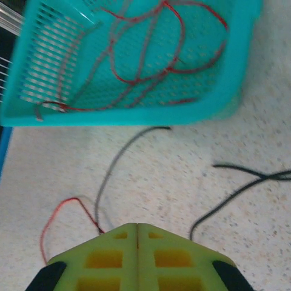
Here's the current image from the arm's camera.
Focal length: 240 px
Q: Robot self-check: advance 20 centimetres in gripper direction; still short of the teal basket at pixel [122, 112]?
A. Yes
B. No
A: B
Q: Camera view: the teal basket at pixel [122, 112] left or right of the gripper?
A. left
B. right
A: A
